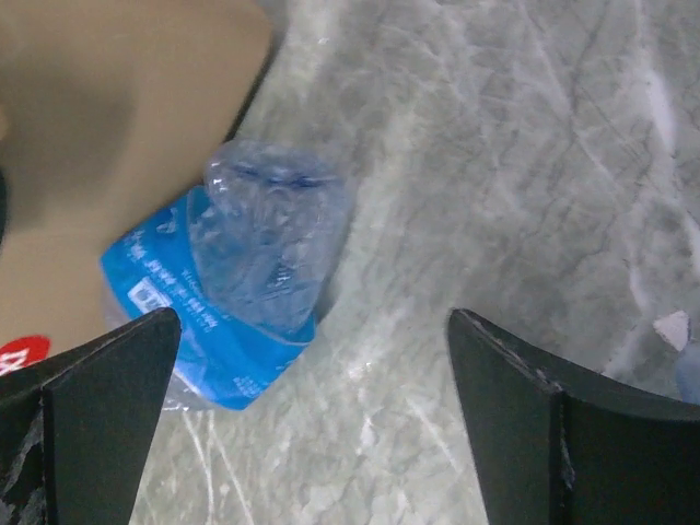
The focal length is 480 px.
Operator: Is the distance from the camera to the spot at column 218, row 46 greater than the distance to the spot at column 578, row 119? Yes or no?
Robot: Yes.
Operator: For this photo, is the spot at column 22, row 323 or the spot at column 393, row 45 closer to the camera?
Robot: spot at column 393, row 45
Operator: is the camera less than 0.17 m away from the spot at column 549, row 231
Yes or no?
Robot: Yes.
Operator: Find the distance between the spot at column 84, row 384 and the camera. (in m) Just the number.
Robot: 0.092
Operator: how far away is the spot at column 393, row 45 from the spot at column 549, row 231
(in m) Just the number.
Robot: 0.082
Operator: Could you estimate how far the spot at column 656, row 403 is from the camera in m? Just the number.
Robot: 0.076
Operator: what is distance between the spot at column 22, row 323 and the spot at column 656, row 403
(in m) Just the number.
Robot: 0.228
